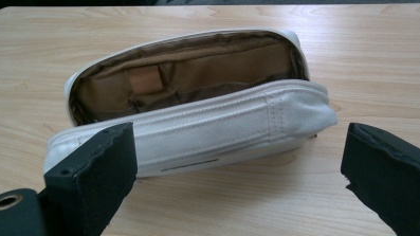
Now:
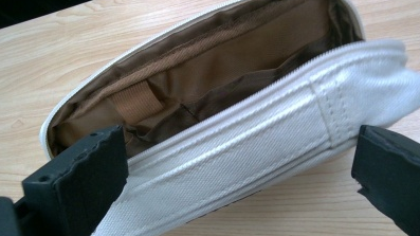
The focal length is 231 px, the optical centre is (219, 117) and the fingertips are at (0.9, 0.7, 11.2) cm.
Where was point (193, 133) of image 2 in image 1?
[184, 108]
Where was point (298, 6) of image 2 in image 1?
[270, 45]
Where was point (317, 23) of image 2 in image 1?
[282, 61]
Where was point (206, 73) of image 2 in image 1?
[200, 74]
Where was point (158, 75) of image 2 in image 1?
[166, 64]
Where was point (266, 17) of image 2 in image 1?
[248, 46]
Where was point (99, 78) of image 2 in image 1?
[127, 54]
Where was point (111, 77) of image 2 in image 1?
[134, 56]
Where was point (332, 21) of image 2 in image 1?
[292, 62]
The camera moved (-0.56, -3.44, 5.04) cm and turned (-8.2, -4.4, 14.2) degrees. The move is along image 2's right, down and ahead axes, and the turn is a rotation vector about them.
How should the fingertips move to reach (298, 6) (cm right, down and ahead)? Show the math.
In image 1: (270, 45)
Lens distortion: small
Without the rotation = (270, 45) rotated by (8.2, 4.4, -14.2) degrees = (267, -8)
Parallax in x = 267 - 298 = -31 px
Pixels from centre = 267 - 219 = 48 px
Depth = (focal length * move right - pixels from centre * move ahead) / parallax = (231 * (-0.56) - 48 * 5.04) / (-31) = (-129.36 - 241.92) / (-31) = -371.28 / (-31) = 12.0 cm
Right of the camera = (x - centre x) * depth / focal length = (298 - 219) * 12.0 / 231 = 4.1 cm
Down from the camera = (y - centre y) * depth / focal length = (6 - 117) * 12.0 / 231 = -5.8 cm
From the fingertips = (right, down, depth) - fingertips = (4.1, -5.8, 12.0) - (0.9, 0.7, 11.2) = (3.2, -6.5, 0.8) cm
Between the fingers? no
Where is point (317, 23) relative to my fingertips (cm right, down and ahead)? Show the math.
In image 1: (282, 61)
Lens distortion: small
Without the rotation = (282, 61) rotated by (8.2, 4.4, -14.2) degrees = (284, 6)
Parallax in x = 284 - 317 = -33 px
Pixels from centre = 284 - 219 = 65 px
Depth = (focal length * move right - pixels from centre * move ahead) / parallax = (231 * (-0.56) - 65 * 5.04) / (-33) = (-129.36 - 327.6) / (-33) = -456.96 / (-33) = 13.8 cm
Right of the camera = (x - centre x) * depth / focal length = (317 - 219) * 13.8 / 231 = 5.9 cm
Down from the camera = (y - centre y) * depth / focal length = (23 - 117) * 13.8 / 231 = -5.6 cm
From the fingertips = (right, down, depth) - fingertips = (5.9, -5.6, 13.8) - (0.9, 0.7, 11.2) = (5.0, -6.3, 2.6) cm
Between the fingers? no
